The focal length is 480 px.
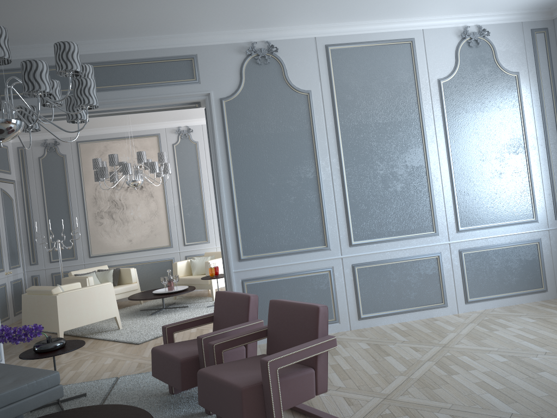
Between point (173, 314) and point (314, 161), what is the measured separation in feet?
9.50

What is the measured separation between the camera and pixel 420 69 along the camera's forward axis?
448 cm

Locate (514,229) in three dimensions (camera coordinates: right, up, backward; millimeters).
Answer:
(2228, -272, -4546)

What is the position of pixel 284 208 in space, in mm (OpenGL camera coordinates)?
(51, -72, -4280)

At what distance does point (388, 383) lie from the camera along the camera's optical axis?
2999mm

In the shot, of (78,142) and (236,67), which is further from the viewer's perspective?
(78,142)

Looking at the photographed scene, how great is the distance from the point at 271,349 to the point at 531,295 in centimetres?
300

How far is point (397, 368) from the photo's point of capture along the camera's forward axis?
324cm

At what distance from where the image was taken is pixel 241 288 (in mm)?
4219

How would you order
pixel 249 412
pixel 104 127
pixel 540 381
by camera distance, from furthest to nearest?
pixel 104 127
pixel 540 381
pixel 249 412

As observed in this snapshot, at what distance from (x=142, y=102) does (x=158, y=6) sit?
89 centimetres

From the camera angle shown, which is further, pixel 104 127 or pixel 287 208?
pixel 104 127

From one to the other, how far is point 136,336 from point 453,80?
13.3 ft

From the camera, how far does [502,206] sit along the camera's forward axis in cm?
454

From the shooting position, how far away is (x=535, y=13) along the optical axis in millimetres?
4615

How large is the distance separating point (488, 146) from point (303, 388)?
125 inches

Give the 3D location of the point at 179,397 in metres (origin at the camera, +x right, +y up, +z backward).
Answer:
(-0.65, -1.29, -3.16)

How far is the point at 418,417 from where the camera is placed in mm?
2497

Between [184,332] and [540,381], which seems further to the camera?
[184,332]

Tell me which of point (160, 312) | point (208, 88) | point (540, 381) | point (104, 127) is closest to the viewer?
point (540, 381)

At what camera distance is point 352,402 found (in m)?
2.78

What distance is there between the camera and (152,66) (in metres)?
4.18

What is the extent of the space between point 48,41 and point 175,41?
102 centimetres
